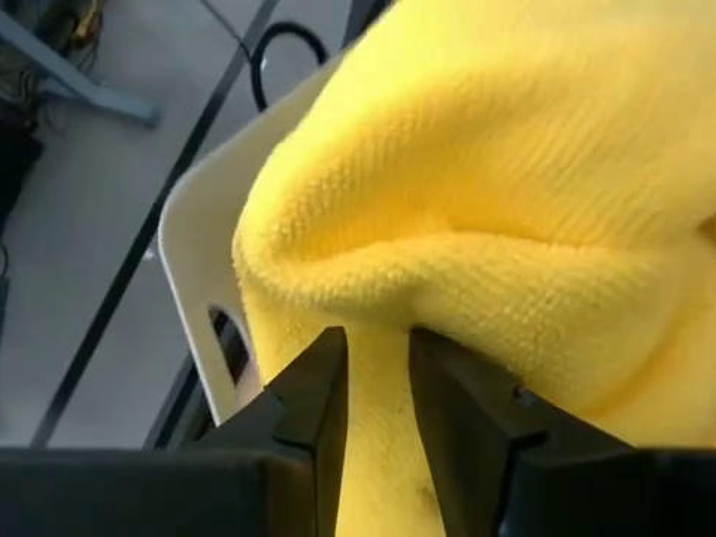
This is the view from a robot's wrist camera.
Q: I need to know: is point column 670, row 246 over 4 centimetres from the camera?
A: yes
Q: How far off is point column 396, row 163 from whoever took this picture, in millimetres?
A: 91 millimetres
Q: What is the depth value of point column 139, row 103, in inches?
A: 70.3 inches
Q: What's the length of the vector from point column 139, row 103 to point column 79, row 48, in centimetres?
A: 71.0 centimetres
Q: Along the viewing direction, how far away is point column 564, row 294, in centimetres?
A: 8.6 centimetres
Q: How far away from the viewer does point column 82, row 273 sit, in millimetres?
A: 1679 millimetres
